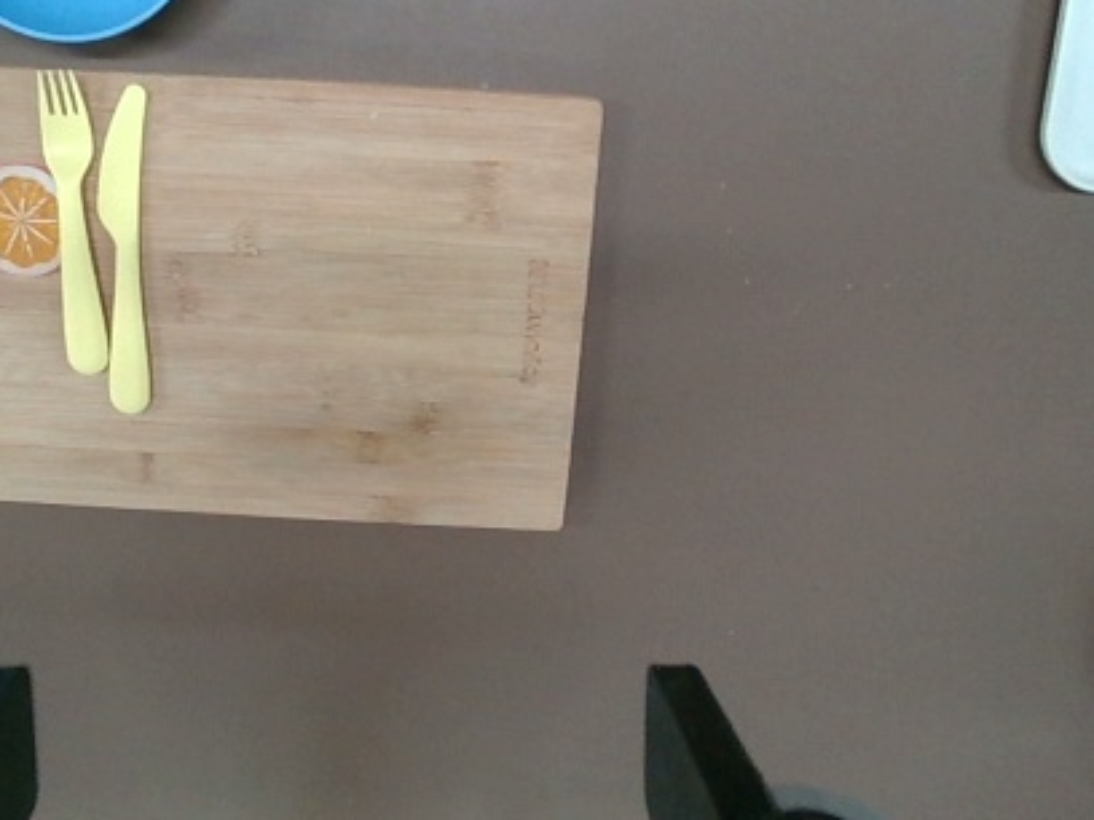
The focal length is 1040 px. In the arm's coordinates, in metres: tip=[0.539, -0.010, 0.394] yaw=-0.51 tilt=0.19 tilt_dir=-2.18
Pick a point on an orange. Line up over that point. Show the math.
Orange: at (14, 210)
Where the gripper would land: (401, 213)
Error right in the image ~ -0.199 m
Error up in the image ~ 0.005 m
Image right, in the arm's axes = (cos(yaw), sin(yaw)) = (cos(-0.51), sin(-0.51)) = (0.873, -0.488)
Image up, in the arm's axes = (-sin(yaw), cos(yaw)) = (0.488, 0.873)
Move = error right * image right + error up * image up = -0.199 * (0.873, -0.488) + 0.005 * (0.488, 0.873) = (-0.171, 0.101) m
Target = tip + move = (0.539, -0.010) + (-0.171, 0.101) = (0.368, 0.091) m
Distance to move = sqrt((-0.171)**2 + 0.101**2) = 0.199 m
Lined up before the move (within 0.02 m)? 0.199 >= 0.02, so no
